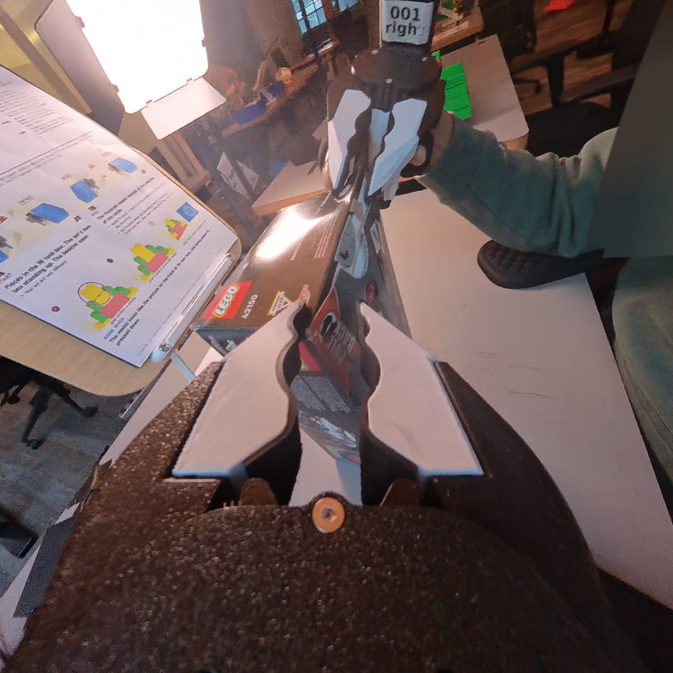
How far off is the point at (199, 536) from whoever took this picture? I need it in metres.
The camera is 0.049 metres from the point at (199, 536).
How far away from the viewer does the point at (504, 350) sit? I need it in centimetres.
37.6 centimetres or so.
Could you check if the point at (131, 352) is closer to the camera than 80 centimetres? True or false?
true
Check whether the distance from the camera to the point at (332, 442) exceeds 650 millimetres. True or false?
false
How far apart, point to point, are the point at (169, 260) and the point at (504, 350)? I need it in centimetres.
It comes to 49.0 centimetres.
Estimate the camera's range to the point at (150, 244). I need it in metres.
About 0.404 metres.
